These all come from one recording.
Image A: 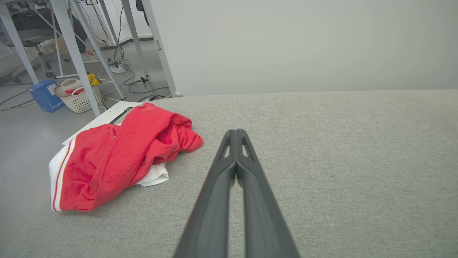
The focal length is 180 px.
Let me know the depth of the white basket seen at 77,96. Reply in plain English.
1124mm.

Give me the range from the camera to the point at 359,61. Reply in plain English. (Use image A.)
I'd say 574mm.

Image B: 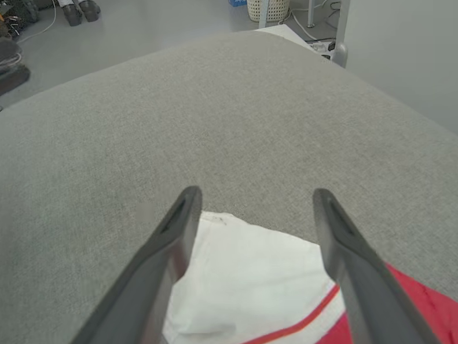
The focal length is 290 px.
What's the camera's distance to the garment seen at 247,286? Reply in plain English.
That's 187mm.

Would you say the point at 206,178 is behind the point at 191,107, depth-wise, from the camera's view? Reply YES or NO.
NO

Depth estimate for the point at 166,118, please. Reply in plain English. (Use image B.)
Close to 333mm.

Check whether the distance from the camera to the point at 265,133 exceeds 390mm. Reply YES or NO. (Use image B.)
NO

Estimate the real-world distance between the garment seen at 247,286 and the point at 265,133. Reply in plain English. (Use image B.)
My estimate is 156mm.

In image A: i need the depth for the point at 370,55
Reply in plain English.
556mm.

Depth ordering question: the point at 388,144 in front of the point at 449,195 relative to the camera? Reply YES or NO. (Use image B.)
NO

